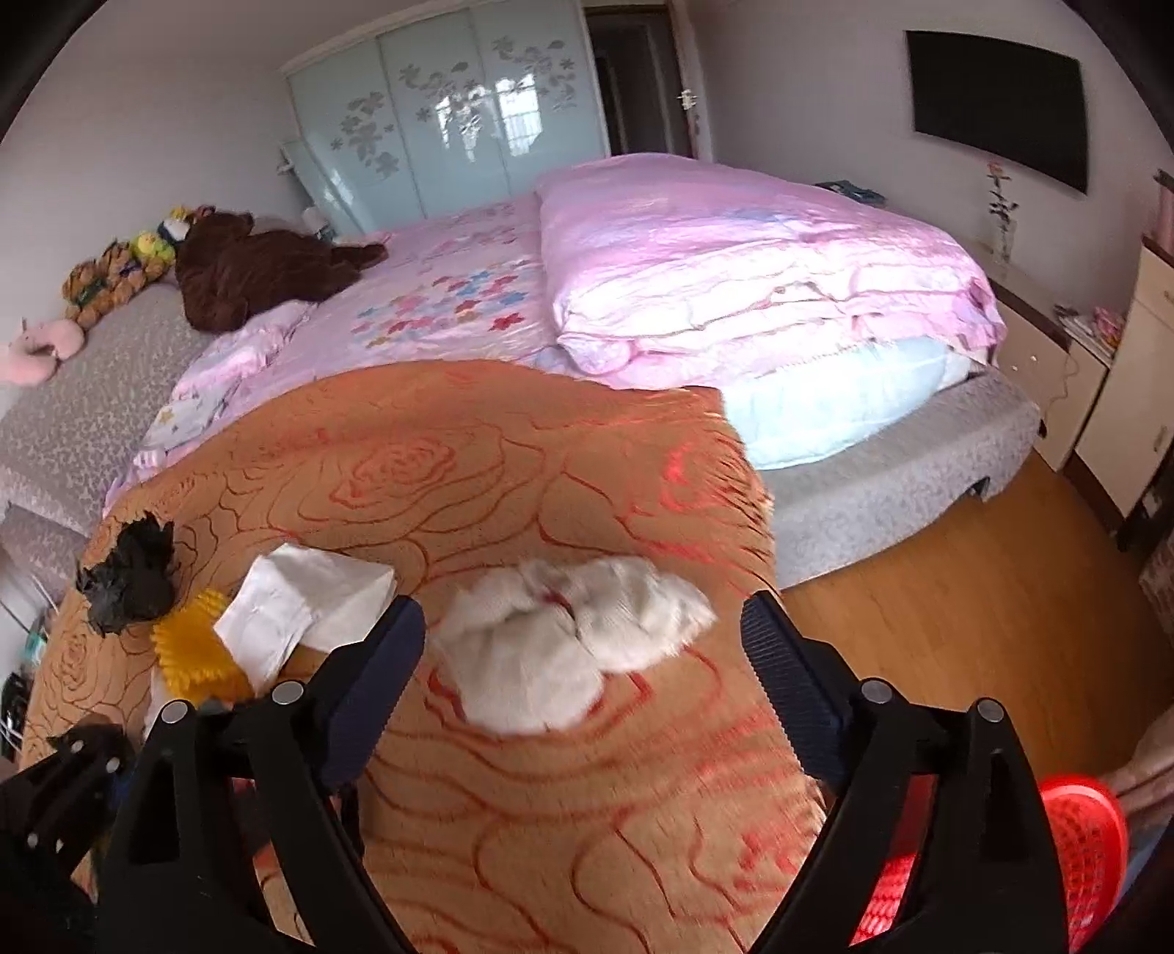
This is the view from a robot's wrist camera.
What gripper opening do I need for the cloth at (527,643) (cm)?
4.5 cm.

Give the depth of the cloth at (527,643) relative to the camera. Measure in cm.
12.5 cm.

